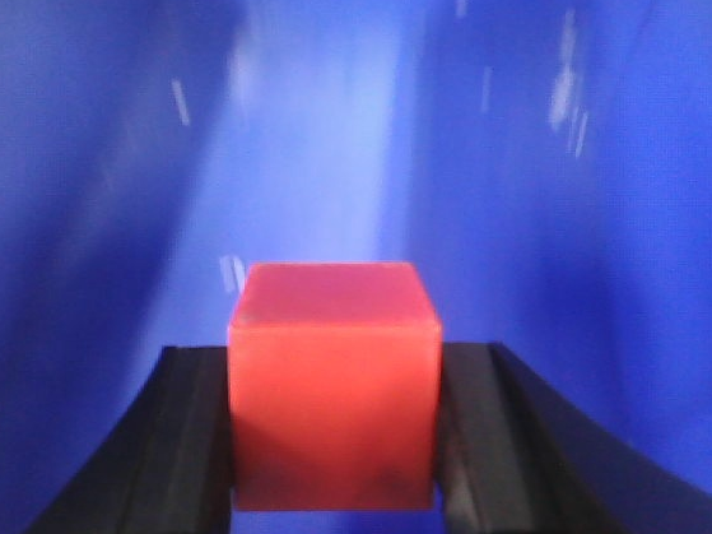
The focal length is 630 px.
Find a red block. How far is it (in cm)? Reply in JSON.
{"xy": [335, 343], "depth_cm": 9.9}
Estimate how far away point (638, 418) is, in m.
0.286
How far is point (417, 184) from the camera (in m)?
0.383
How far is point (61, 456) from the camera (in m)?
0.303
